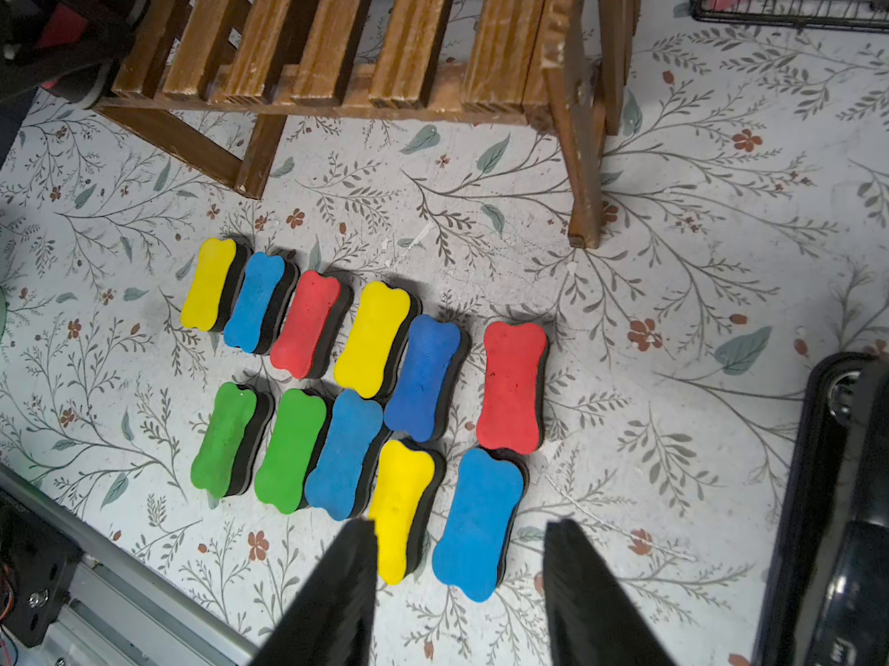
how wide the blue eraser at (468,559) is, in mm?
36
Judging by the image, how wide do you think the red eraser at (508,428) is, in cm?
3.3
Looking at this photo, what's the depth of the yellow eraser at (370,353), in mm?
307
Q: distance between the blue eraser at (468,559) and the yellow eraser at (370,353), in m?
0.132
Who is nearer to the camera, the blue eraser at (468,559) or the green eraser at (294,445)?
blue eraser
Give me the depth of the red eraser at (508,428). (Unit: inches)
10.3
